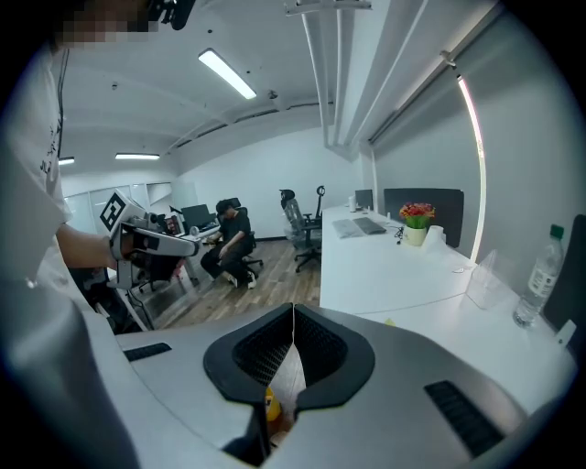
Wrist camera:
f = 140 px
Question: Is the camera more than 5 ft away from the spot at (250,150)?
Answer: Yes

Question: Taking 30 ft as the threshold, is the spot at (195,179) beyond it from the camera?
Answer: No

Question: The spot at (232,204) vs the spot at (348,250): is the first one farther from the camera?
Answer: Yes

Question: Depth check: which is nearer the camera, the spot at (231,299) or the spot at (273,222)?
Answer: The spot at (231,299)

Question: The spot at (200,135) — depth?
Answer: Roughly 10.2 ft

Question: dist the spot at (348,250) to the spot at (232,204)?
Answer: Roughly 6.1 ft

